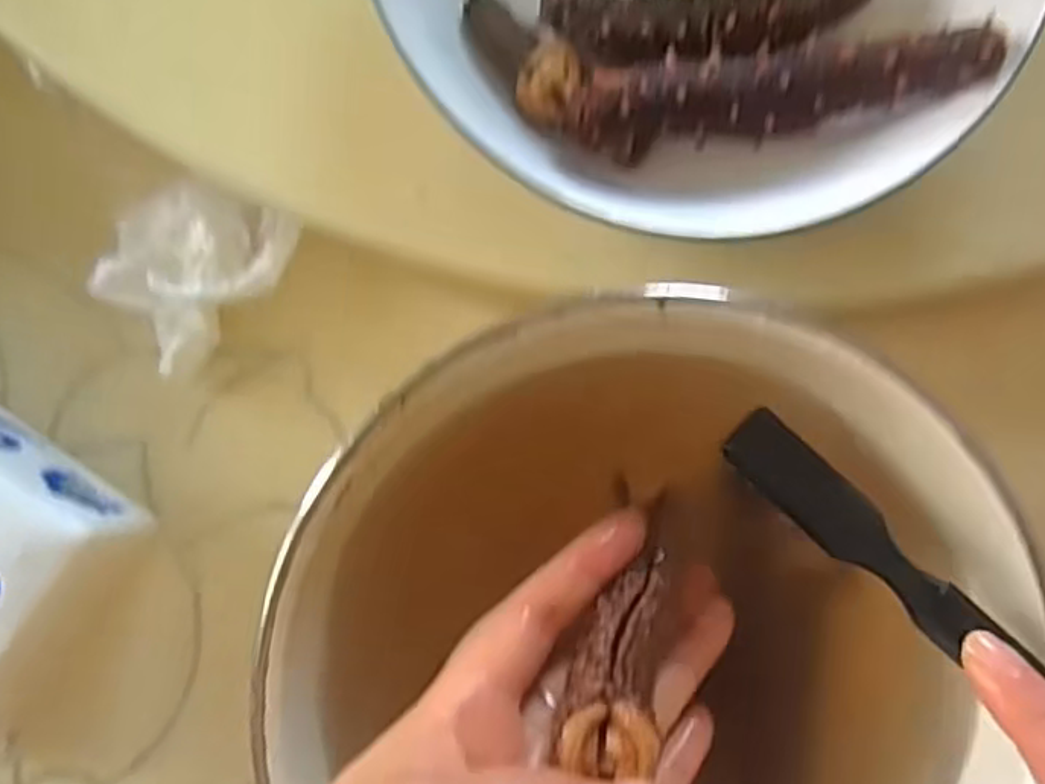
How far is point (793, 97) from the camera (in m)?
0.233
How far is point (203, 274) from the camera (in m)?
0.287
